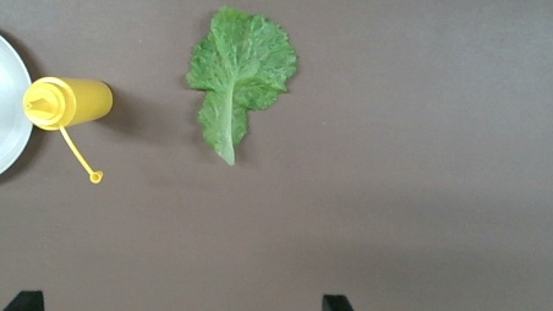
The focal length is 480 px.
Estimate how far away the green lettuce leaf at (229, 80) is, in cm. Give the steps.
True span ≈ 13.9 cm
Edges: (200, 121), (272, 22)
Span in pixels = √((272 − 200)² + (121 − 22)²) = 122 px
Depth = focal length × true span ÷ span in pixels = 480 × 13.9 ÷ 122 = 54.7 cm
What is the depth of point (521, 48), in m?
0.538
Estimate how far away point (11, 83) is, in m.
0.555
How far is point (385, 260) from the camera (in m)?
0.571
